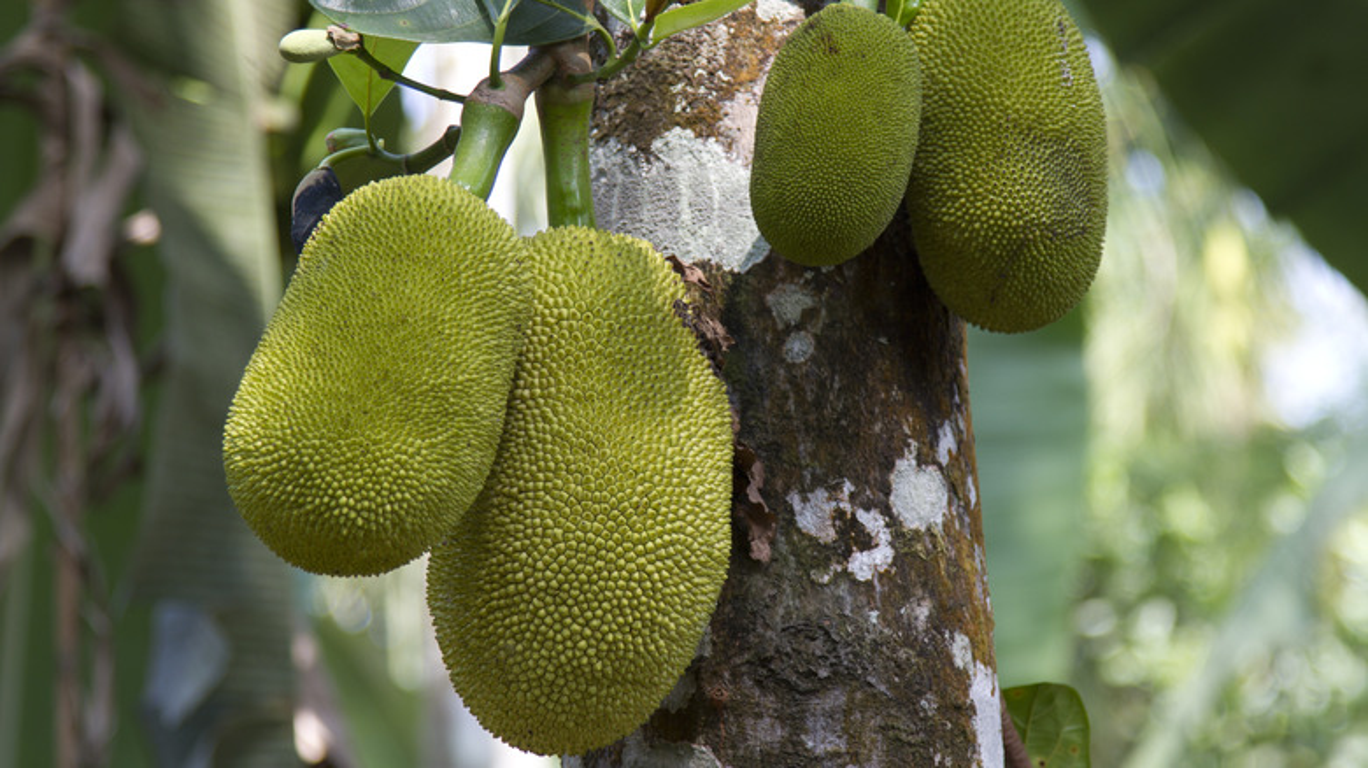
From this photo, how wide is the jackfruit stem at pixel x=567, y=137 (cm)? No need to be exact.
About 3 cm.
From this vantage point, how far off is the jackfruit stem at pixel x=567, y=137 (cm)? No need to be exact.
Roughly 130 cm.
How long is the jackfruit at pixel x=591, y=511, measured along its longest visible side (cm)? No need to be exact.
Approximately 32 cm.
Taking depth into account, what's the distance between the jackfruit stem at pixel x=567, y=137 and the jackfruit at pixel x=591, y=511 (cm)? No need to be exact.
Roughly 31 cm in a straight line.
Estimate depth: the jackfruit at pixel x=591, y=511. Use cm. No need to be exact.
Somewhere near 112 cm.
